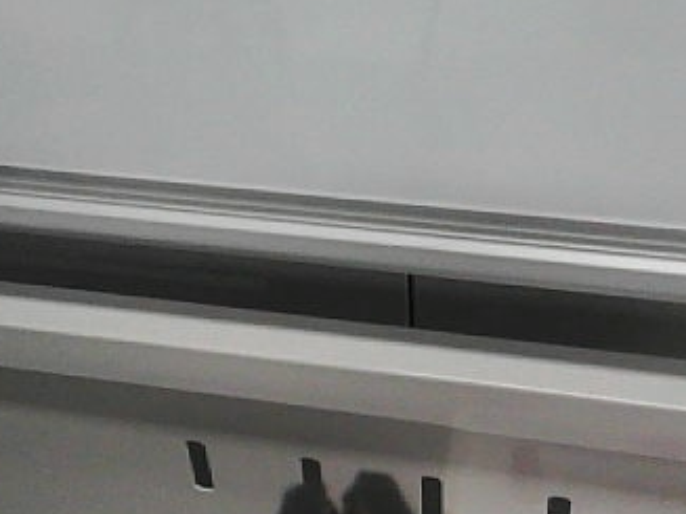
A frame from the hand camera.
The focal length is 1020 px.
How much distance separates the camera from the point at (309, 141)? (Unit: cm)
It's roughly 25.3 cm from the lens.
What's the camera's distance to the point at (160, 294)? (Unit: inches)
Around 12.1 in.
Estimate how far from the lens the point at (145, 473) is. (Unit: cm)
That's 35.8 cm.
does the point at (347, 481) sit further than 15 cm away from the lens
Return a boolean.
True
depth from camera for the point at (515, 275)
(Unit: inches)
Roughly 10.1 in from the viewpoint.
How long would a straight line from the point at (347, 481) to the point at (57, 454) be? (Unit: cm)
My estimate is 10.5 cm.
